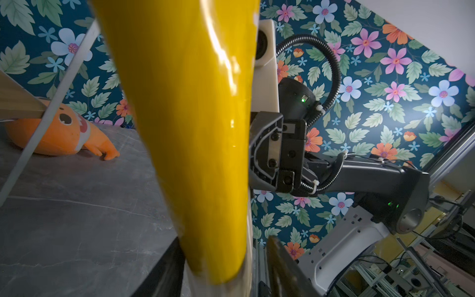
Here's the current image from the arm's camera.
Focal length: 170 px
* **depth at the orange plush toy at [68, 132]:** 32.8 centimeters
